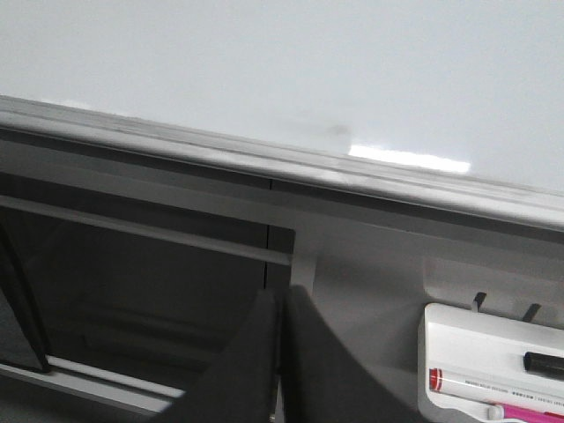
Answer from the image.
<question>From this vantage point, how far off is the rail @ 263,162 in inches?</question>
<answer>10.3 in.</answer>
<question>Give me the direct distance from the white tray @ 493,365 to the rail @ 263,162. I need it in inches.</question>
<answer>9.3 in.</answer>
<question>Not the pixel distance, the real one: how far is the surface at 249,371 from the surface at 282,383 in inches?</question>
<answer>1.3 in.</answer>
<question>Please compute the straight-line distance between the surface at 330,339 and the surface at 216,110. I need it in inches.</question>
<answer>8.2 in.</answer>
<question>What is the distance between the camera and the surface at 330,339 in inches?</question>
<answer>3.4 in.</answer>
<question>What distance separates the white tray @ 493,365 from the camera in inches?</question>
<answer>12.9 in.</answer>
<question>How far back from the lens is the surface at 282,383 in inches?</question>
<answer>4.1 in.</answer>
